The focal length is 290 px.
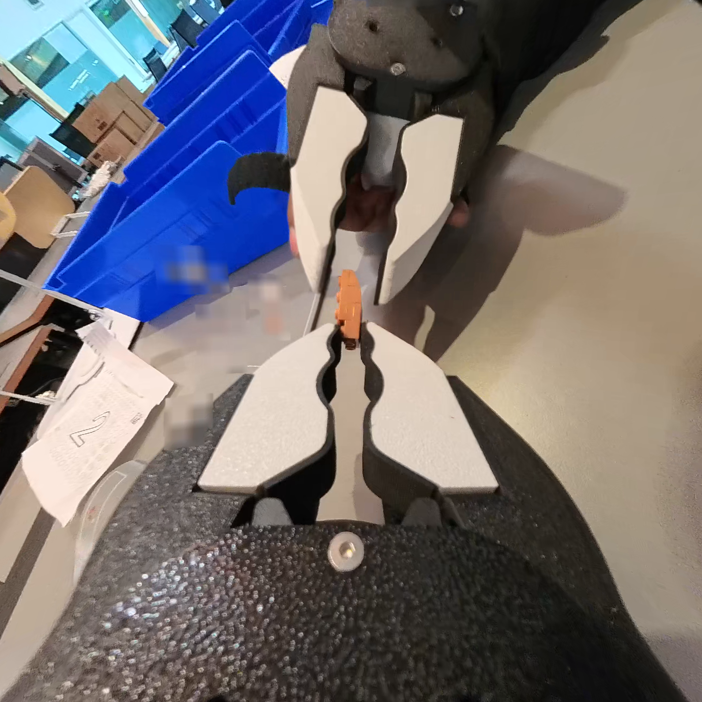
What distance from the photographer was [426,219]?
13.1 centimetres

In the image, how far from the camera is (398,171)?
141mm

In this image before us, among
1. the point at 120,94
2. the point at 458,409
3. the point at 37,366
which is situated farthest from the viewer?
the point at 120,94

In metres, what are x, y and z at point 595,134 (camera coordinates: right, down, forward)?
(0.151, -0.134, 0.182)

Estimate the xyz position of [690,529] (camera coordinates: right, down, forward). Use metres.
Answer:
(0.113, 0.059, 0.098)

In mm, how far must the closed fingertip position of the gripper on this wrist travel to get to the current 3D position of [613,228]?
146

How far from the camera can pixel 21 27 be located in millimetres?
4307

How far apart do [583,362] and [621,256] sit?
2.35 inches

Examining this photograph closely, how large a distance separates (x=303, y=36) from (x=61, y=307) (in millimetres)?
1709

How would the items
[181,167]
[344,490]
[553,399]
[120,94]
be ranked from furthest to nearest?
[120,94], [181,167], [344,490], [553,399]

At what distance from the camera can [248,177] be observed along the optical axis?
0.542 feet

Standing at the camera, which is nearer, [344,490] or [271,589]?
[271,589]

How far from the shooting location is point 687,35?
0.590 ft

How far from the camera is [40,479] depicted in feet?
0.913

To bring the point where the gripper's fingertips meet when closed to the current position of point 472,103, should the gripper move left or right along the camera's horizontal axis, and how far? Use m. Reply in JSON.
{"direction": "right", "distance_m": 0.057}

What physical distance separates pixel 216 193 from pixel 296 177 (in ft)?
0.522

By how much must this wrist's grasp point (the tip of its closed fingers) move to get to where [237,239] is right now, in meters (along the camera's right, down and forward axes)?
(-0.114, -0.102, 0.153)

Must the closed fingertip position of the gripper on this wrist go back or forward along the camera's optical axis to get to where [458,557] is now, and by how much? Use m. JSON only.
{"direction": "back", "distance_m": 0.095}

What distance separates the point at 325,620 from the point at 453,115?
0.599 feet

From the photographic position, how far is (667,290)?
0.129m

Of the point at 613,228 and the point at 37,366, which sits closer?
the point at 613,228

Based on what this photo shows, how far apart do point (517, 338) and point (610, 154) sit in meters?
0.127

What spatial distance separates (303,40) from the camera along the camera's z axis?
51.5cm

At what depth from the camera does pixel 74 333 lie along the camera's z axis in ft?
5.070

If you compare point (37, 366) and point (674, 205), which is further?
point (37, 366)

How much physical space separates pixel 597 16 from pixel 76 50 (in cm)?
776.1

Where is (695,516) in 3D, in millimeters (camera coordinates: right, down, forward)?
(115, 55, 98)
